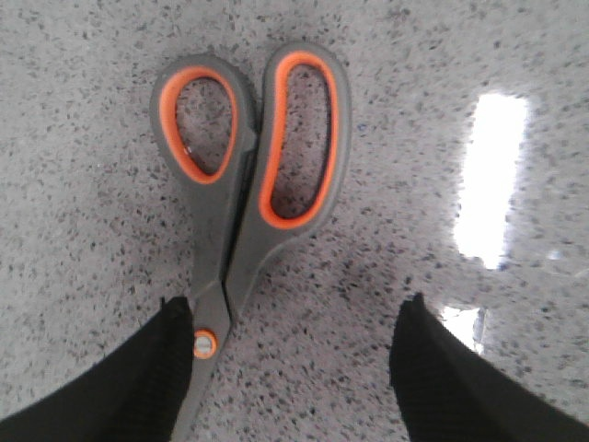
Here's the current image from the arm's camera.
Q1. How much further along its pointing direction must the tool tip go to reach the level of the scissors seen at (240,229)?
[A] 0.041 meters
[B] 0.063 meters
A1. B

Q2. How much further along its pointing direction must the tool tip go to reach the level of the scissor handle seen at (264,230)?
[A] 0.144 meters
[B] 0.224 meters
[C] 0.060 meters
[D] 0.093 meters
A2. C

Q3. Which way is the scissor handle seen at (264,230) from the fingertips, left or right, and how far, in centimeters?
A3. left: 1.0 centimeters

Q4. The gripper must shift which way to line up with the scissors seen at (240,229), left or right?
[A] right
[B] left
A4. B

